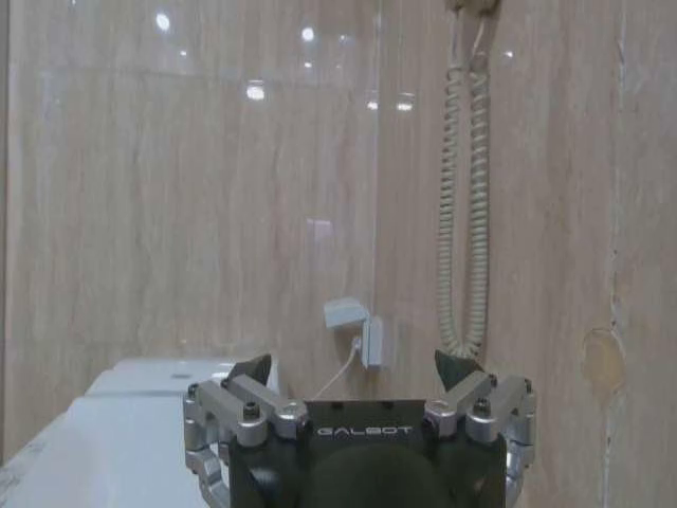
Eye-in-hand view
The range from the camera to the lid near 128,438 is 53.5cm.
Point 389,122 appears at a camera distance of 84.5cm.
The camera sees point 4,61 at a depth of 91.2cm.
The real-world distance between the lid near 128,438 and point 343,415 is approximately 56.1cm.
